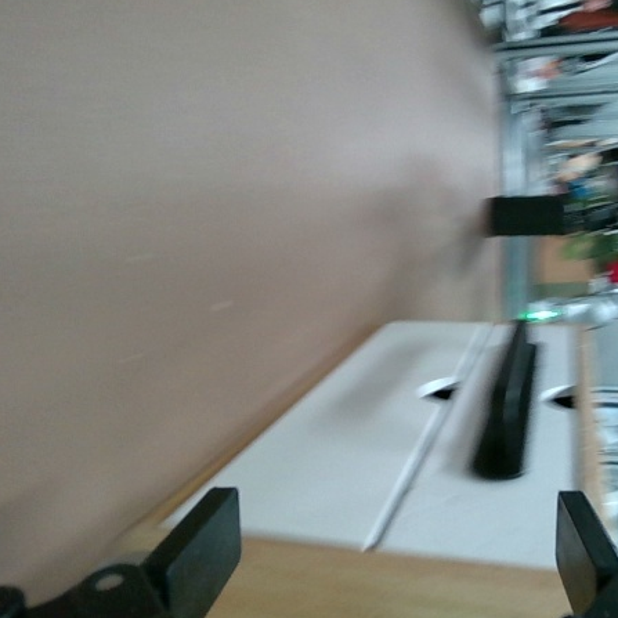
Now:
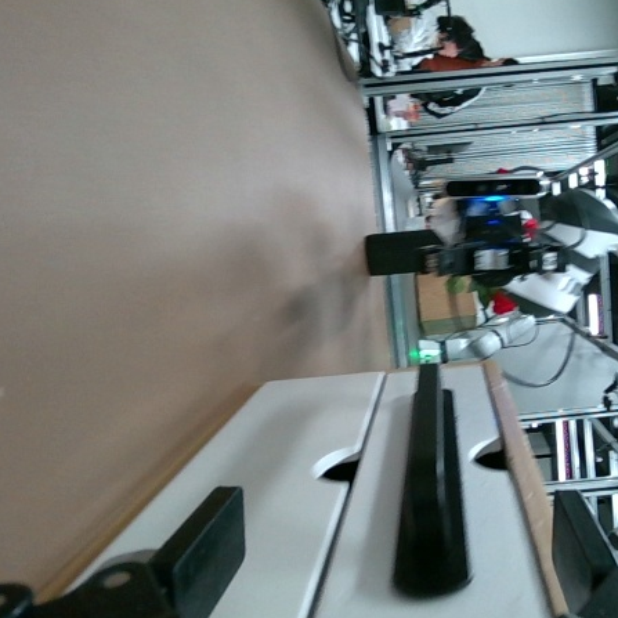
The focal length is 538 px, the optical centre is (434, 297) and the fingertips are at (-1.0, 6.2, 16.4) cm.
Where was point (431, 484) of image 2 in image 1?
[499, 407]
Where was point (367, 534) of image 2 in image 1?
[456, 436]
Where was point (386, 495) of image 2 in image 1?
[474, 414]
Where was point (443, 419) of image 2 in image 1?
[525, 364]
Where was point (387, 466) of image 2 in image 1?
[479, 394]
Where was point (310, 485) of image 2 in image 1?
[415, 401]
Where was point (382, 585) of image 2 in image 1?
[460, 467]
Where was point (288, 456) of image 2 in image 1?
[400, 379]
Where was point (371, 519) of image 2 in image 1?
[461, 427]
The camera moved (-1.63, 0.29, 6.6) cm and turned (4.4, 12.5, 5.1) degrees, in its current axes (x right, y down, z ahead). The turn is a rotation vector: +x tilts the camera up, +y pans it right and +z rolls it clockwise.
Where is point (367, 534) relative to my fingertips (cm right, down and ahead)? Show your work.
In image 1: (456, 436)
Lens distortion: small
Corrected for the turn = (456, 436) rotated by (-4.4, -12.5, -5.1) degrees = (352, 486)
Shift in y = 486 − 534 = -48 px
Pixels from centre = 486 − 297 = 189 px
Depth = (focal length × move down − pixels from centre × move ahead) ÷ shift = (538 × 0.29 − 189 × 6.6) ÷ (-48) = (156.02 − 1247.4) ÷ (-48) = -1091.38 ÷ (-48) = 22.7 cm
Right of the camera = (x − centre x) × depth ÷ focal length = (367 − 434) × 22.7 ÷ 538 = -2.8 cm
Down from the camera = (y − centre y) × depth ÷ focal length = (534 − 297) × 22.7 ÷ 538 = 10.0 cm
Offset = (right, down, depth) − fingertips = (-2.8, 10.0, 22.7) − (-1.0, 6.2, 16.4) = (-1.8, 3.8, 6.3) cm
Between the fingers? no
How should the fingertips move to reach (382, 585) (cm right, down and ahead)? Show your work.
In image 1: (460, 467)
Lens distortion: small
Corrected for the turn = (460, 467) rotated by (-4.4, -12.5, -5.1) degrees = (359, 518)
Shift in y = 518 − 585 = -67 px
Pixels from centre = 518 − 297 = 221 px
Depth = (focal length × move down − pixels from centre × move ahead) ÷ shift = (538 × 0.29 − 221 × 6.6) ÷ (-67) = (156.02 − 1458.6) ÷ (-67) = -1302.58 ÷ (-67) = 19.4 cm
Right of the camera = (x − centre x) × depth ÷ focal length = (382 − 434) × 19.4 ÷ 538 = -1.9 cm
Down from the camera = (y − centre y) × depth ÷ focal length = (585 − 297) × 19.4 ÷ 538 = 10.4 cm
Offset = (right, down, depth) − fingertips = (-1.9, 10.4, 19.4) − (-1.0, 6.2, 16.4) = (-0.9, 4.2, 3.0) cm
Between the fingers? no
